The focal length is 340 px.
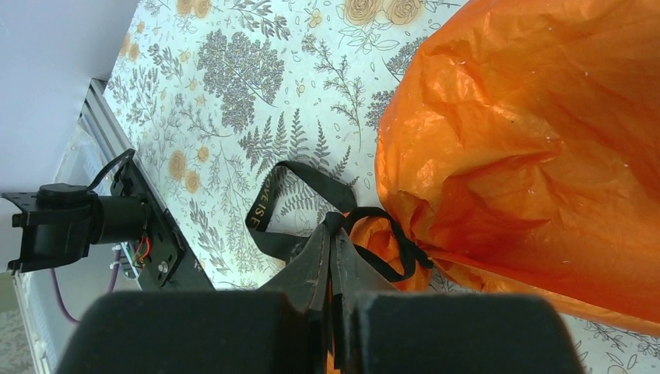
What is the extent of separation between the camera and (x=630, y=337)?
7.42 inches

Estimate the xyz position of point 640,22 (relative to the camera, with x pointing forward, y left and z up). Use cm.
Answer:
(11.1, -10.2, 5.6)

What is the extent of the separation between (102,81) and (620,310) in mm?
751

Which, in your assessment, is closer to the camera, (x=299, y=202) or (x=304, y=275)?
(x=304, y=275)

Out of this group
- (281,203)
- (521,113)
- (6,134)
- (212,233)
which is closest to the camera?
(521,113)

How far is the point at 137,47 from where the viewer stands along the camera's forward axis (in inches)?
19.97

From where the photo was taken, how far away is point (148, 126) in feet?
1.58

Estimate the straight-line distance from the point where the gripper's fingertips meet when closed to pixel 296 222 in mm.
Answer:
180

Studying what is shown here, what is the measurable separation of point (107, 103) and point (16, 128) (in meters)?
0.17

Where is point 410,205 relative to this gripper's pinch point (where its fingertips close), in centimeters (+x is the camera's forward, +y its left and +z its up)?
(4.2, -4.5, 1.0)

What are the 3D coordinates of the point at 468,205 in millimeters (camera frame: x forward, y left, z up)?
(187, -75, -8)

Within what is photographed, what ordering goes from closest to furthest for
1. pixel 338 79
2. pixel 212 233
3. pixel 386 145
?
pixel 386 145 < pixel 338 79 < pixel 212 233

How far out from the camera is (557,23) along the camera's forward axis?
130 mm

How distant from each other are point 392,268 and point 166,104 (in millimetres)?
402

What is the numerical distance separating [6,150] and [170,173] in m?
0.39

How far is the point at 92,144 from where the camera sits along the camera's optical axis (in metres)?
0.57

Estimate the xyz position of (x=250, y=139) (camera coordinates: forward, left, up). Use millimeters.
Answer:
(364, 90, 55)

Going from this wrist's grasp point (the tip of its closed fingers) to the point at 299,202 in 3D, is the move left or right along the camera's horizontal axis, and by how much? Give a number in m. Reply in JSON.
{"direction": "left", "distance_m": 0.032}

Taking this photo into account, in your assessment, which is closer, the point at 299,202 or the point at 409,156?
the point at 409,156

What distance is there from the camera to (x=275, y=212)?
1.121ft

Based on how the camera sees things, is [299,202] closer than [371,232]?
No

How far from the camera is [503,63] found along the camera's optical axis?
154 mm

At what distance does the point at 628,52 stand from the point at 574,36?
0.74 inches

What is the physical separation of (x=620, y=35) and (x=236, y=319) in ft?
0.51

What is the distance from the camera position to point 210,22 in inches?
16.11

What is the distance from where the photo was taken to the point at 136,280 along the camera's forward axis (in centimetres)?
48.5

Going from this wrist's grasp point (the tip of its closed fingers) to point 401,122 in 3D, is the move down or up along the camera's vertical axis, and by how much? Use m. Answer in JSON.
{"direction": "up", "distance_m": 0.056}
